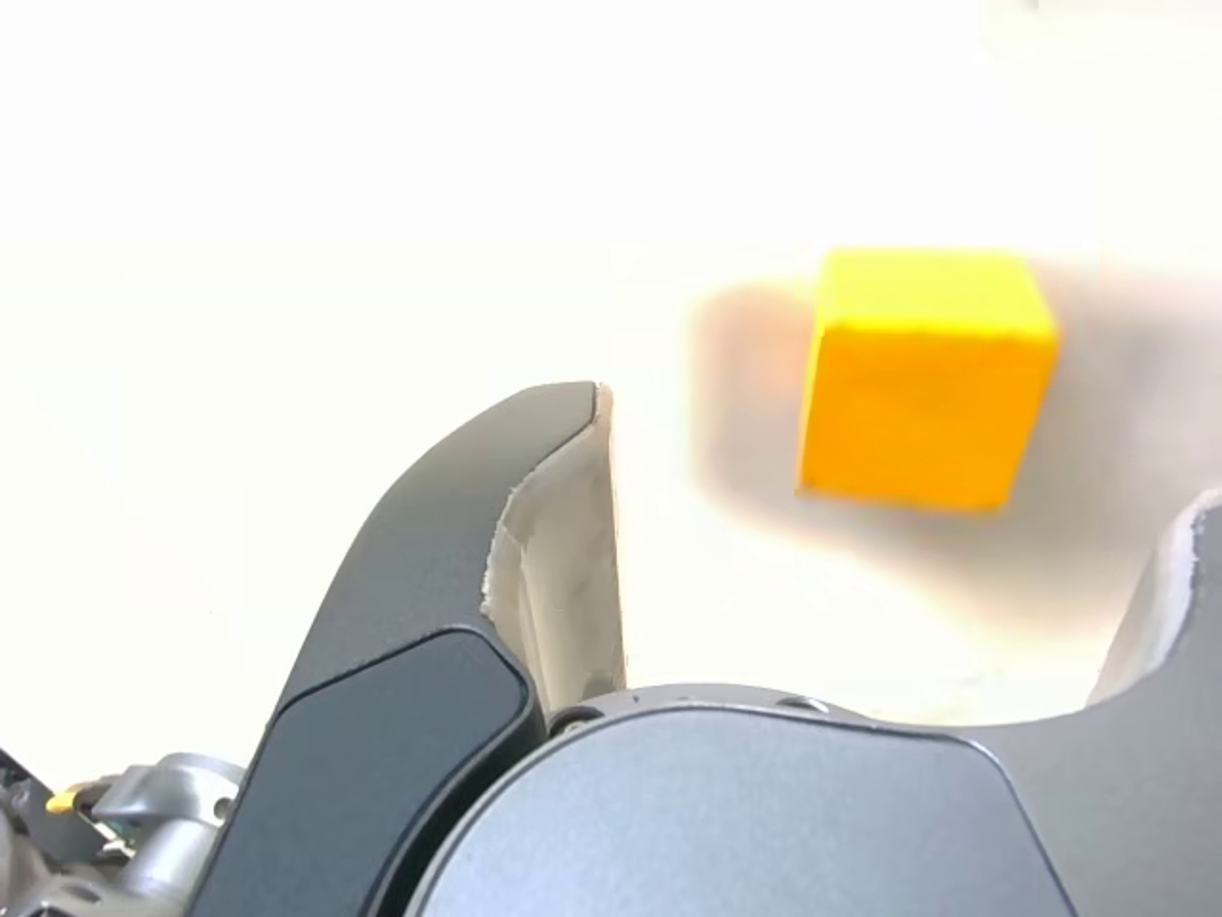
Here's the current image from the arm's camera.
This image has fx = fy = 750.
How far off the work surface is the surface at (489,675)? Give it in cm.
13.2 centimeters
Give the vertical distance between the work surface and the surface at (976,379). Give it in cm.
4.2 centimeters
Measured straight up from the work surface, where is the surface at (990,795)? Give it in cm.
13.8 centimeters
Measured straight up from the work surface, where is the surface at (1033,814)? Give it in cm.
13.8 centimeters
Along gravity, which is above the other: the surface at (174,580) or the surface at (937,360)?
the surface at (937,360)
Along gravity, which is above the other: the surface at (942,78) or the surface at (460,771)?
the surface at (460,771)
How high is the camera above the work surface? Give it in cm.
17.3 centimeters
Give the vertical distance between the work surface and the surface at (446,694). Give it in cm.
13.5 centimeters
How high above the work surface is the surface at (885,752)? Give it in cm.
13.6 centimeters
